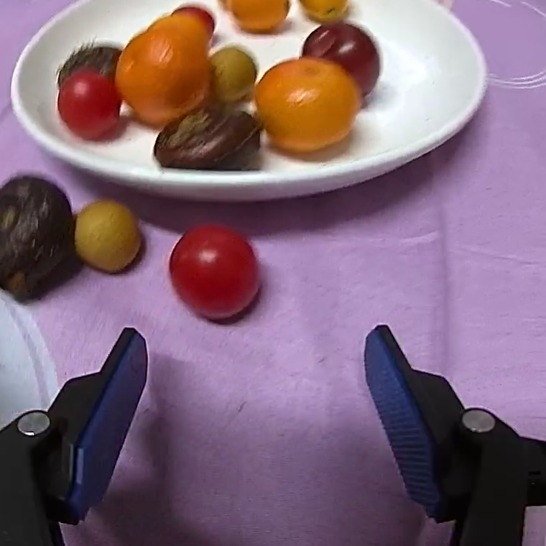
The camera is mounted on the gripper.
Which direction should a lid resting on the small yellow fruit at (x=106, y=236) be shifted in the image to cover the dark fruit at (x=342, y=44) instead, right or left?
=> Right
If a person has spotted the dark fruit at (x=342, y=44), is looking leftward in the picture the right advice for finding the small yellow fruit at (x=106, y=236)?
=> Yes
